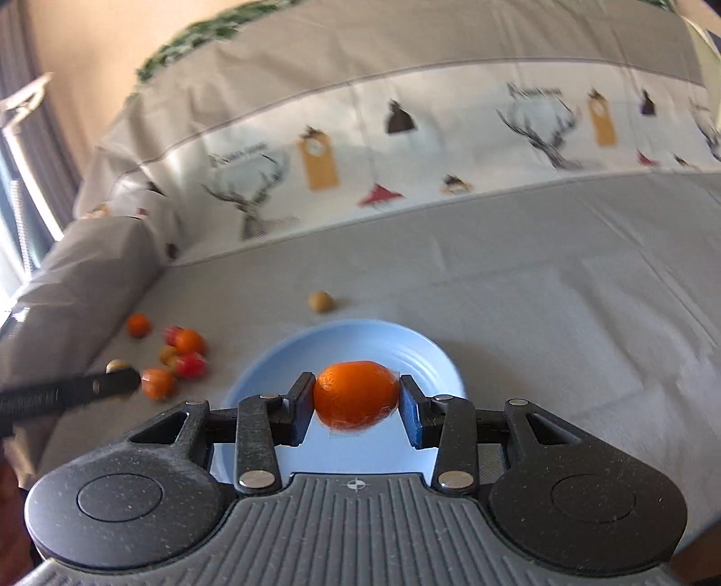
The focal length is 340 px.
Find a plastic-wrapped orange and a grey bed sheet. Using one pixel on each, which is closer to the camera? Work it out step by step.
Plastic-wrapped orange: pixel (354, 395), depth ~ 12.9 cm
Grey bed sheet: pixel (577, 298), depth ~ 29.5 cm
Depths: 12.9 < 29.5
Closer to the camera: plastic-wrapped orange
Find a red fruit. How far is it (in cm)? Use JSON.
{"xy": [191, 365], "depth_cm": 33.5}
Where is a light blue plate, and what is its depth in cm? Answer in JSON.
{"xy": [381, 448], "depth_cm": 23.4}
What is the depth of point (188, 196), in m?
0.63
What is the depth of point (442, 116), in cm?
54.8
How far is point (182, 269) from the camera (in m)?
0.58
